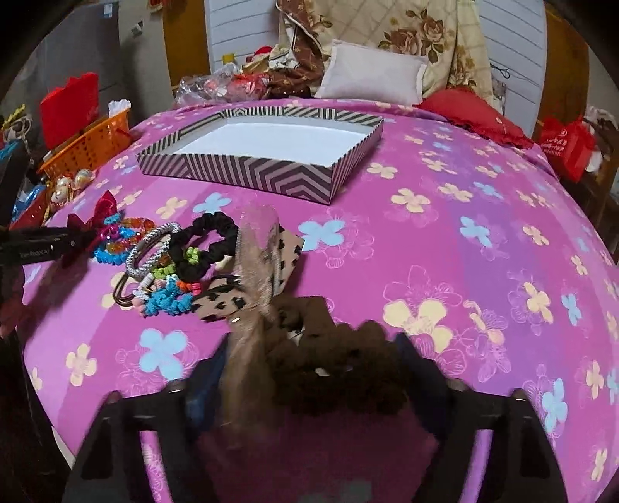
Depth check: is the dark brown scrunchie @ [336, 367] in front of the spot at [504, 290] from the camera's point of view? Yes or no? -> yes
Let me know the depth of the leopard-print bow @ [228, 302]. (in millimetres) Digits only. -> 130
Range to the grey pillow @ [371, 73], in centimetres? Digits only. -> 65.4
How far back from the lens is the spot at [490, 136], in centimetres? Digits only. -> 42.8
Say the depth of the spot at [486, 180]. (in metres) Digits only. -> 0.256
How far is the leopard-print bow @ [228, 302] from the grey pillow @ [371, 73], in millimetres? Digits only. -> 989
